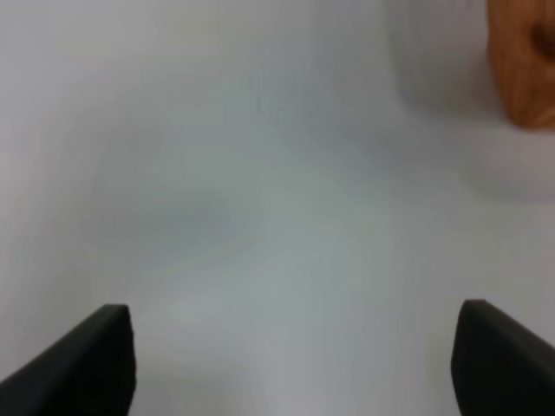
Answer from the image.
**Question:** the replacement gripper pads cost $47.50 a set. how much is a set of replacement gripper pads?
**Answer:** $47.50 a set

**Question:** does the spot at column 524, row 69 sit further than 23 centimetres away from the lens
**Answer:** yes

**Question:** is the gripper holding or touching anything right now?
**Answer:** no, there's nothing between its fingers.

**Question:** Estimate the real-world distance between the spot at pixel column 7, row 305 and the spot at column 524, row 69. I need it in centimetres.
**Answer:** around 42.6 centimetres

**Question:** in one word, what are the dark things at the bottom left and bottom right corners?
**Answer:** fingers

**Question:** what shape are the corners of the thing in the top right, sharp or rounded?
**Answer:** the corner you can see is rounded.

